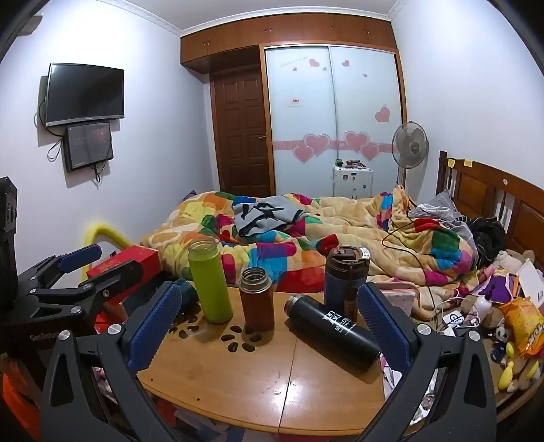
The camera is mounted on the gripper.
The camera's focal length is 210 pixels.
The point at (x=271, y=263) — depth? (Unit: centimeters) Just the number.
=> 69.0
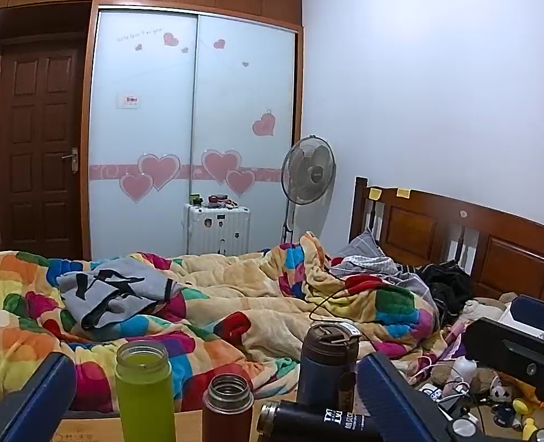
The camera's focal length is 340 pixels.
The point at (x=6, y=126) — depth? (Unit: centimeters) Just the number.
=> 206.7
